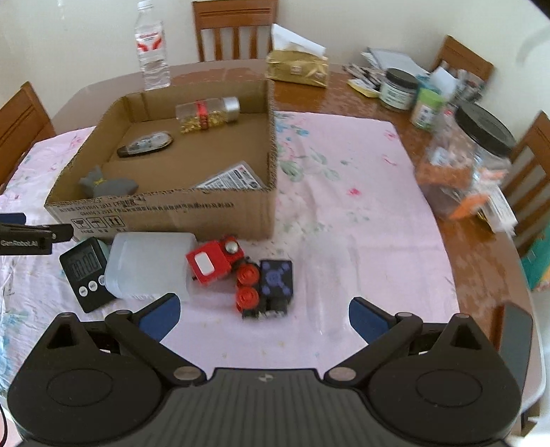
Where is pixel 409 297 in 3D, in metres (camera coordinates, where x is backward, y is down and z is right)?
(-0.240, 0.075, 0.140)

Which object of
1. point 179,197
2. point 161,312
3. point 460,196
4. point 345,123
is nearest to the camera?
point 161,312

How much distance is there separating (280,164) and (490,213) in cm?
31.4

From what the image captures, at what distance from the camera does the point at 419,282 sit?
249 mm

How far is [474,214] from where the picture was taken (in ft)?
1.00

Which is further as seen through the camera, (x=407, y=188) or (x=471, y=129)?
(x=407, y=188)

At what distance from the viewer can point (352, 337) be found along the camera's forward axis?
217 mm

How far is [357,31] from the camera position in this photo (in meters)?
1.01

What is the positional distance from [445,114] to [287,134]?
295mm

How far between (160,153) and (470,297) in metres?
0.44

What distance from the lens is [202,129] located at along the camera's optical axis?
36.7 centimetres

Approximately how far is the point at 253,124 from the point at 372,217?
220 millimetres

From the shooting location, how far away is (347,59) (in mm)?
1138

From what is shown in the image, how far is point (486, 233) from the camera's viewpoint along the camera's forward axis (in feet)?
0.97

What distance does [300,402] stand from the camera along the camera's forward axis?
4.5 centimetres

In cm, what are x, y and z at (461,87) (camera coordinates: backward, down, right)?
(-31.9, -23.5, 31.9)

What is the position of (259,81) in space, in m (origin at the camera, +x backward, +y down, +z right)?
(-0.357, -0.216, -0.022)

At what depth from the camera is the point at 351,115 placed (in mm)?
434

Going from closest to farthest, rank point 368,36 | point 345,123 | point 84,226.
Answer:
point 84,226
point 345,123
point 368,36

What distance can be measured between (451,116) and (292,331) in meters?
0.31

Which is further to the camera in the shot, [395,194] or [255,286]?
[395,194]

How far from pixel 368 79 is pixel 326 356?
58.3cm
